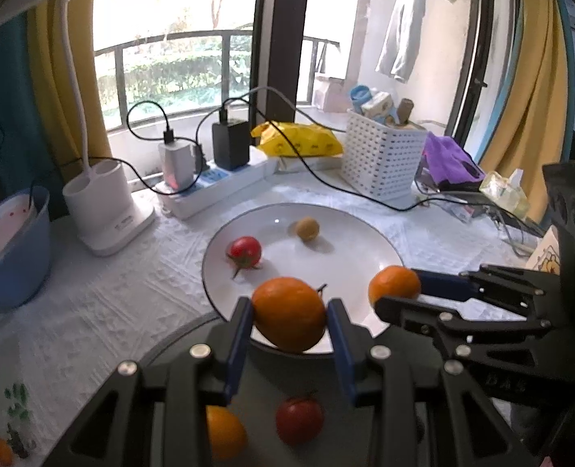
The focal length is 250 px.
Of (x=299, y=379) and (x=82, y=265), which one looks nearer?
(x=299, y=379)

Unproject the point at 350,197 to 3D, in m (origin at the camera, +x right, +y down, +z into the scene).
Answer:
(0.090, -0.053, 0.349)

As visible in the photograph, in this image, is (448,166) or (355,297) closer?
(355,297)

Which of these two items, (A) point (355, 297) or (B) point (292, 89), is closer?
(A) point (355, 297)

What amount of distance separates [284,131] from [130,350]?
34.7cm

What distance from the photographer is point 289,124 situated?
38.7 centimetres

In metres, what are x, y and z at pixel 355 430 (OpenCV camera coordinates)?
(0.047, 0.133, 0.125)

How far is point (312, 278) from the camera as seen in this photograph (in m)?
0.225

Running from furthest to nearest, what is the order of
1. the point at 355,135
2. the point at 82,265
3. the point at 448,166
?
the point at 448,166 > the point at 355,135 > the point at 82,265

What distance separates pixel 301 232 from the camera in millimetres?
255

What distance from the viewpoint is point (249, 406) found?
5.37 inches

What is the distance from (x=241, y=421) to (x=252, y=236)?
0.171m

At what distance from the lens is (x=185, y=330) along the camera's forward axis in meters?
0.177

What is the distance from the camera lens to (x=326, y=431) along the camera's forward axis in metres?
0.125

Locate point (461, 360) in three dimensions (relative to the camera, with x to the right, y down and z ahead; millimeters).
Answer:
(72, 51, 74)

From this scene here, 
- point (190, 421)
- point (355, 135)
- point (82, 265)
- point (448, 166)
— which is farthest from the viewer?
point (448, 166)

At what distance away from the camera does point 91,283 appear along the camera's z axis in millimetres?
195

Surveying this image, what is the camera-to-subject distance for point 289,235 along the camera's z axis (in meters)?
0.266

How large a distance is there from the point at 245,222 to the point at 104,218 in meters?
0.180

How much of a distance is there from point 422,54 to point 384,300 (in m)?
1.593

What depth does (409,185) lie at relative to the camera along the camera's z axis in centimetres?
35.9

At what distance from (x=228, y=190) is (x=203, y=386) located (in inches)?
11.39

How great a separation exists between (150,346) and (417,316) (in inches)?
7.55
